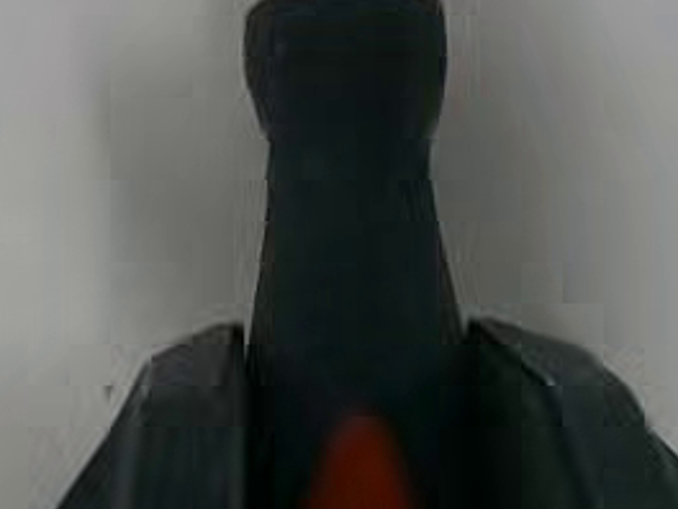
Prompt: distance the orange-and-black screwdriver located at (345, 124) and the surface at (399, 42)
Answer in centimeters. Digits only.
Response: 1.0

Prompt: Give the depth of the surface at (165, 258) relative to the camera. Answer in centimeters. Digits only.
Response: 11.2

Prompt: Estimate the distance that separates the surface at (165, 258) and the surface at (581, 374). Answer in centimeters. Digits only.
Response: 5.1

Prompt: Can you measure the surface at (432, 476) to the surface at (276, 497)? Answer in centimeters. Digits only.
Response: 1.2

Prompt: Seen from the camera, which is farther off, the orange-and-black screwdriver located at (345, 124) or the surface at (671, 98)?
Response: surface at (671, 98)

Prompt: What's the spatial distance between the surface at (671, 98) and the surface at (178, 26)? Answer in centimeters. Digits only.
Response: 5.7

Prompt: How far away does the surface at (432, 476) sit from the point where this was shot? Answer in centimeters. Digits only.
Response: 8.0

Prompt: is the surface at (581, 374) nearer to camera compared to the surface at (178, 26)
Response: Yes

